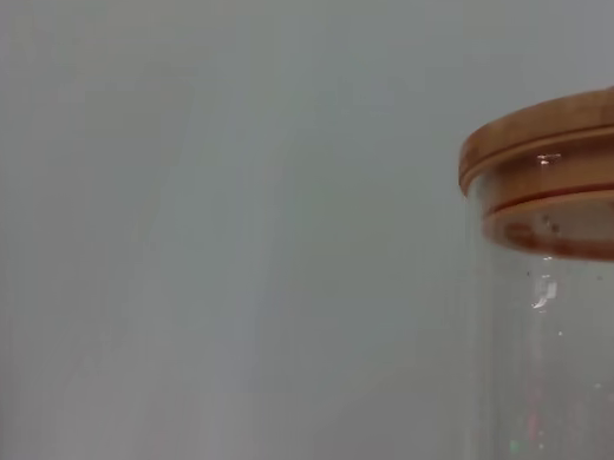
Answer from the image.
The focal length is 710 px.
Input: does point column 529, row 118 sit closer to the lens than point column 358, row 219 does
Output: Yep
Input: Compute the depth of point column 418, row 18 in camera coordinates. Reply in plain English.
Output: The range from the camera to point column 418, row 18 is 414 mm.
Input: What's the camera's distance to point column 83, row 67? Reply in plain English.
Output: The estimated depth of point column 83, row 67 from the camera is 484 mm.
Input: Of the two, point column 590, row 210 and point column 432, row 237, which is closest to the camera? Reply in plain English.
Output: Measured from the camera, the closer of point column 590, row 210 and point column 432, row 237 is point column 590, row 210.
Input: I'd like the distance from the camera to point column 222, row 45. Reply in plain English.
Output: From the viewpoint of this photo, point column 222, row 45 is 452 mm away.
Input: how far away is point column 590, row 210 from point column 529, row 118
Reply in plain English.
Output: In the real scene, point column 529, row 118 and point column 590, row 210 are separated by 39 mm, point to point.
